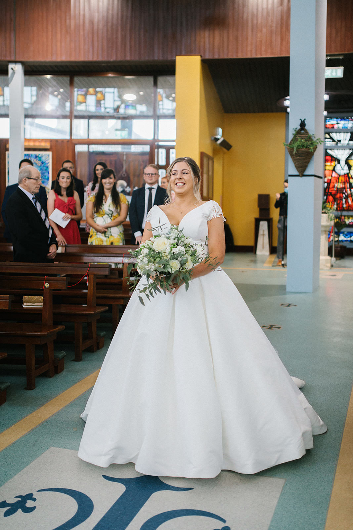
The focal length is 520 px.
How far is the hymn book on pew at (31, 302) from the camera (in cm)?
443.0
